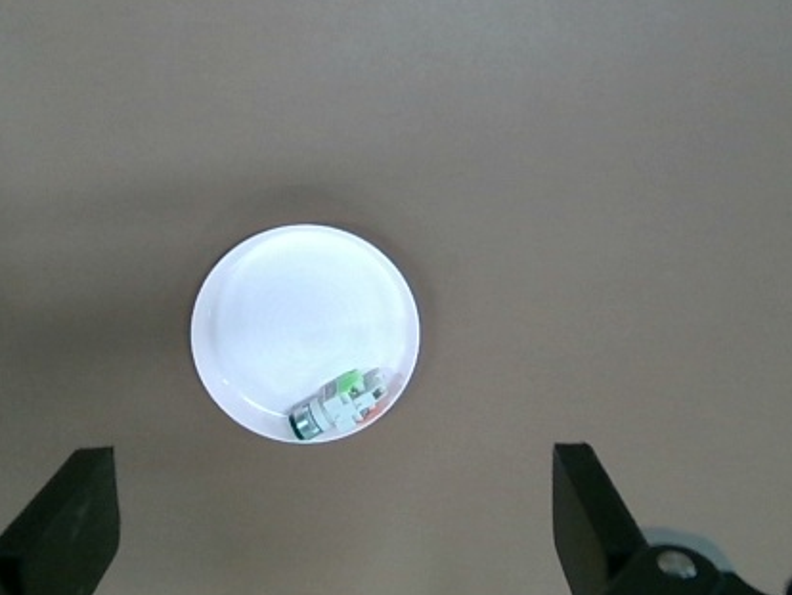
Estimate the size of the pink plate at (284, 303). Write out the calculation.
Real size ≈ 18.6 cm
Opposite edges: (190, 333), (419, 333)
Size in pixels = 419 - 190 = 229 px
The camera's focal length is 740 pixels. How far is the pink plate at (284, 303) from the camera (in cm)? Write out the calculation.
Distance = focal length * real size / size in pixels = 740 * 18.6 / 229 = 60.1 cm
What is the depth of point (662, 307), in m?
0.627
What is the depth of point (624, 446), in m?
0.645
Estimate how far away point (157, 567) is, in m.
0.637
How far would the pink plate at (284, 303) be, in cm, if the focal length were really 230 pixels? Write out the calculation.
Distance = focal length * real size / size in pixels = 230 * 18.6 / 229 = 18.7 cm
